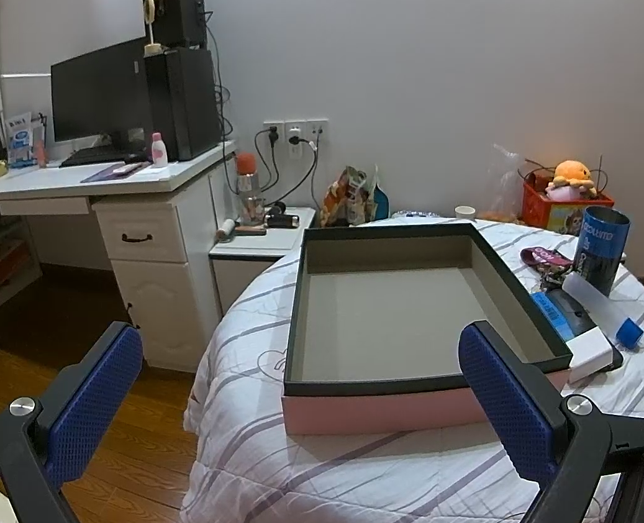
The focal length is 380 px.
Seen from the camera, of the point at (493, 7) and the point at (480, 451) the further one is the point at (493, 7).
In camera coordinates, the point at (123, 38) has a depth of 49.0 in.
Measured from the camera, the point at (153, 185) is 38.0 in away.
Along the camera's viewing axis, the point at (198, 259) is 45.5 in out.
